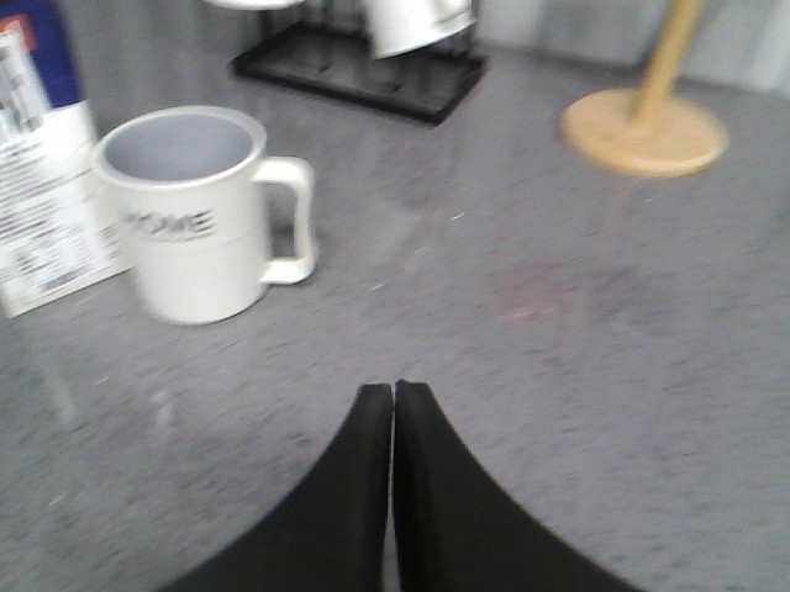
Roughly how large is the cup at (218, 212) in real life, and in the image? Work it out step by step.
True size ≈ 12.2 cm
Opposite edges: (181, 107), (251, 303)
Size in the image = sqrt((251 - 181)^2 + (303 - 107)^2) = 208 px
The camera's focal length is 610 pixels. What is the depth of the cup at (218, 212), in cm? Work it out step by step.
Depth = focal length * true size / size in the image = 610 * 12.2 / 208 = 35.8 cm
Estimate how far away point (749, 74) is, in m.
0.628
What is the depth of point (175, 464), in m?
0.289
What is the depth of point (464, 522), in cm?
7.0
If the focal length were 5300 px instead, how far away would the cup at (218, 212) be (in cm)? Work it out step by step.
Depth = focal length * true size / size in the image = 5300 * 12.2 / 208 = 310.9 cm
